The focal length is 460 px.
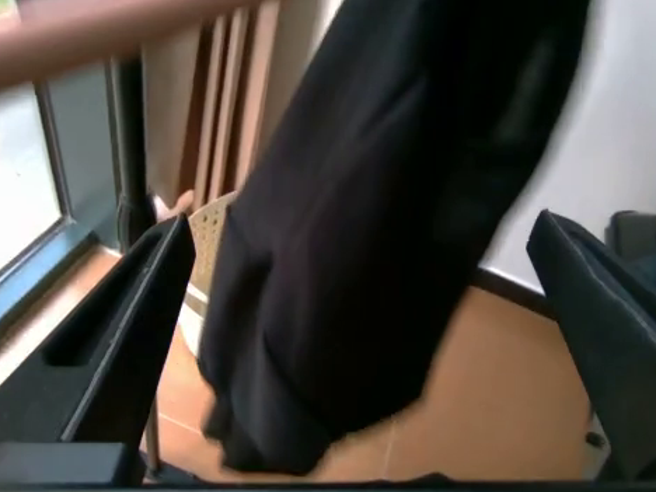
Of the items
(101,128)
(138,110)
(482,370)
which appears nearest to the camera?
(138,110)

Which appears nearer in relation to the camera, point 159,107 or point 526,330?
point 159,107

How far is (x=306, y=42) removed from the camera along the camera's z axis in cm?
116.9

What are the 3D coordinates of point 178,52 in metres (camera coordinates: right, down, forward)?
(-0.342, -0.443, 1.029)

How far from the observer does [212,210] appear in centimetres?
110.6

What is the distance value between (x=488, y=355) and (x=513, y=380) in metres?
0.103

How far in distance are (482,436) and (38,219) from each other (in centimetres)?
133.3

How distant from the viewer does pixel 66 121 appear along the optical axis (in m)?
1.034

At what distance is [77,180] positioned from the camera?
1.165 m

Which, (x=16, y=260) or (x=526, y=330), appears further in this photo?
(x=526, y=330)

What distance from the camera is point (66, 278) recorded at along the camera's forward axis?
4.022 ft

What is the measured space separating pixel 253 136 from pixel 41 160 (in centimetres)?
53.4

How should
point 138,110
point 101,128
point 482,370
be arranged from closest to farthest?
point 138,110 < point 101,128 < point 482,370

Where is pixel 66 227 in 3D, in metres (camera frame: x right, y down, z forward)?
(-0.738, -0.052, 1.269)

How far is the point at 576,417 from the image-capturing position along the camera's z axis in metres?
1.347

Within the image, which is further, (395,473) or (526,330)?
(526,330)

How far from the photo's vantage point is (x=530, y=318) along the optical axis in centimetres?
158.2

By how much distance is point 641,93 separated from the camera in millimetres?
1034

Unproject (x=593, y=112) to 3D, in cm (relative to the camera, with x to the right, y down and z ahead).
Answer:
(65.0, -32.7, 109.4)

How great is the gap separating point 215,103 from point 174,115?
11.0 centimetres

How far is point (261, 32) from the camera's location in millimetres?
1056

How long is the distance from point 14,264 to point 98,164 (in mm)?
348

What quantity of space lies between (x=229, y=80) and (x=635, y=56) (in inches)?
37.02
